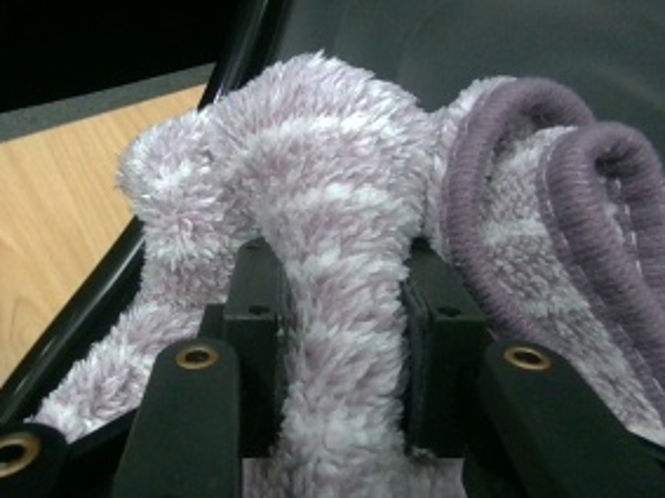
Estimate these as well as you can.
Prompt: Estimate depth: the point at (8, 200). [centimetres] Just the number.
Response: 32.3

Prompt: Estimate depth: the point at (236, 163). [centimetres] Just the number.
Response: 10.9

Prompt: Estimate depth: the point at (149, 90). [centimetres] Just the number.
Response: 125.3

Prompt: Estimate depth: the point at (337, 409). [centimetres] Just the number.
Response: 8.3

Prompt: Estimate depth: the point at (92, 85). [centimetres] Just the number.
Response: 119.7

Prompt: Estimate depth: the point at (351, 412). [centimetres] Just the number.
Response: 8.3

